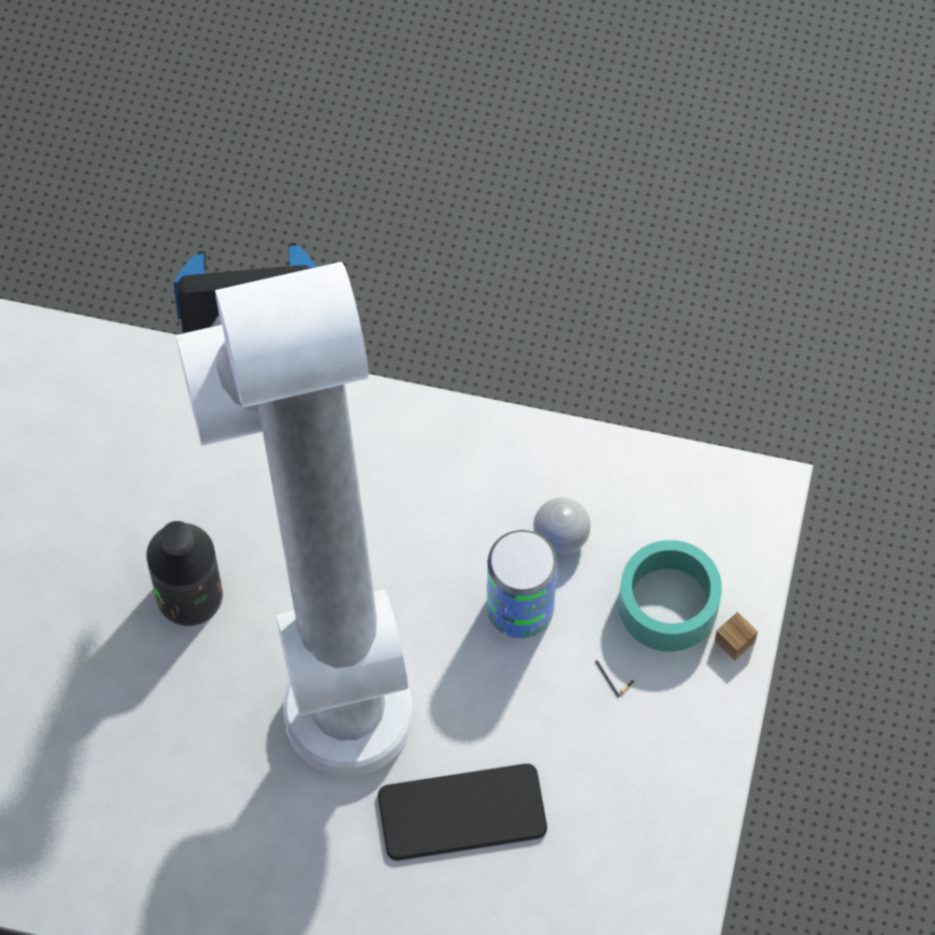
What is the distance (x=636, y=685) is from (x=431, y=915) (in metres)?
0.301

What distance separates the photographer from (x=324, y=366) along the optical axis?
2.363 meters

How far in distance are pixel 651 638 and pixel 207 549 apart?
0.435 metres

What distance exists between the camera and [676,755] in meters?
2.919

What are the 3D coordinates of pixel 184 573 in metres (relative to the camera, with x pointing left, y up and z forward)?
(0.266, -0.100, 2.871)

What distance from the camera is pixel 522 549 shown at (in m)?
2.874

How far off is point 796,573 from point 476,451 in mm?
969

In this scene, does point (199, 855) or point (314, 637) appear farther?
point (199, 855)

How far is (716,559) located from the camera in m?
3.002

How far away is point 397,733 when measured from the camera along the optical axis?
2.891 m

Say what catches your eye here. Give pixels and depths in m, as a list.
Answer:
- phone (462,812): 2.887 m
- ball (563,525): 2.957 m

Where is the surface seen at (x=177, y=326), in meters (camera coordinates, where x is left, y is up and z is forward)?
(0.385, 0.187, 4.057)

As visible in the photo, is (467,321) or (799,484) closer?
(799,484)

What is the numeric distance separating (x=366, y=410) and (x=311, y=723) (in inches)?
13.70

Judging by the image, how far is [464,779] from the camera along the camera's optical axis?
2901mm

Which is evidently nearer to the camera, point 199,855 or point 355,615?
point 355,615

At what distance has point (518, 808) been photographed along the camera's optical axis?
9.478 ft

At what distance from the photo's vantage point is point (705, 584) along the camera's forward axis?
2.971 m
